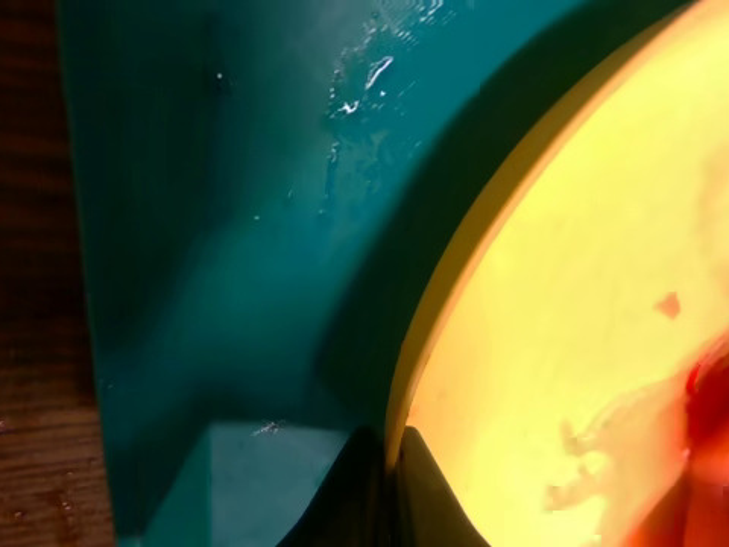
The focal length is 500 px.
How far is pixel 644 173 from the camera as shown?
0.090m

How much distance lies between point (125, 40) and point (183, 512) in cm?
8.4

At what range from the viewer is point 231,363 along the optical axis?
8.6 centimetres

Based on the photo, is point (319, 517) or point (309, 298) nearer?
point (319, 517)

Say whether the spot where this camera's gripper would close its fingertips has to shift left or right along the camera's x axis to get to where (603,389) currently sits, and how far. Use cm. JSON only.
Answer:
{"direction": "right", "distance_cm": 5.2}

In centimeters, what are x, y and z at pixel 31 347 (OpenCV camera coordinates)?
(-5.2, 1.2, 7.8)

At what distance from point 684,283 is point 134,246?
109mm

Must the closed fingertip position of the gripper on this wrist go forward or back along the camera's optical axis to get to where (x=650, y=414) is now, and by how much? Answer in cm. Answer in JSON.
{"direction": "forward", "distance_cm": 2.5}

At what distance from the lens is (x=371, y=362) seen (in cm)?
9.3

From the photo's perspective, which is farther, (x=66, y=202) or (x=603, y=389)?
(x=603, y=389)

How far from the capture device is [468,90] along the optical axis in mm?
77

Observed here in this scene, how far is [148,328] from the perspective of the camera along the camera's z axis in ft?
0.261

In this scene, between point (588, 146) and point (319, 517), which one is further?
point (588, 146)

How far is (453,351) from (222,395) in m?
0.043

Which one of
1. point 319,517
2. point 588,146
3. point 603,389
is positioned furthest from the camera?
point 603,389

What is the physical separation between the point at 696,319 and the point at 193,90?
11.5cm

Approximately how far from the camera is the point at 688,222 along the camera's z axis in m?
0.098

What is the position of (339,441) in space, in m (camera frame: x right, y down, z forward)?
(-0.005, 0.034, 0.100)

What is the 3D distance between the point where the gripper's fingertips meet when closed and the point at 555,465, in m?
0.050

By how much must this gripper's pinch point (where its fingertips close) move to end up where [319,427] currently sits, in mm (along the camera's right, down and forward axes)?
(-12, -4, 2)

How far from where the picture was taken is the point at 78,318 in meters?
0.078

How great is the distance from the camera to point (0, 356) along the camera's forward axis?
0.078 m

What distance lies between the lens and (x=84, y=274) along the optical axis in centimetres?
7.5

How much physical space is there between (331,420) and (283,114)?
0.058 meters

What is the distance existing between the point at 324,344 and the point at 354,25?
0.052 metres

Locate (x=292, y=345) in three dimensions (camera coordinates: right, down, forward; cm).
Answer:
(-1.3, 1.3, 8.7)

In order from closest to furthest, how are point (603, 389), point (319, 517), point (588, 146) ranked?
point (319, 517), point (588, 146), point (603, 389)
